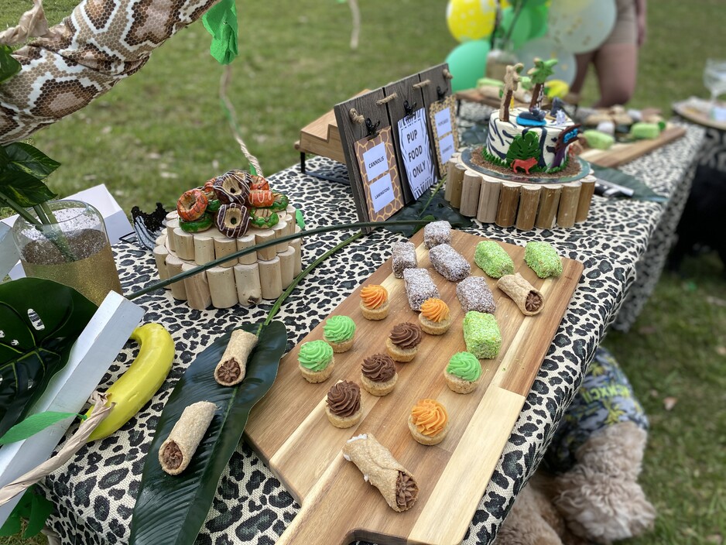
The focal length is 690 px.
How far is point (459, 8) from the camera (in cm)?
184.2
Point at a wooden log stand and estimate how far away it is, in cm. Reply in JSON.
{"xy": [232, 272], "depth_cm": 95.0}
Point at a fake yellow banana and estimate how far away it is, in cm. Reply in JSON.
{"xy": [138, 378], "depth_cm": 83.3}
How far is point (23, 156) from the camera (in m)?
0.81
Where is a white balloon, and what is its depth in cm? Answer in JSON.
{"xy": [546, 54], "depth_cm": 193.7}
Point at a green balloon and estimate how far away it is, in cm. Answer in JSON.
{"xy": [467, 63], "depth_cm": 185.1}
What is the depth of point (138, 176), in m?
2.26
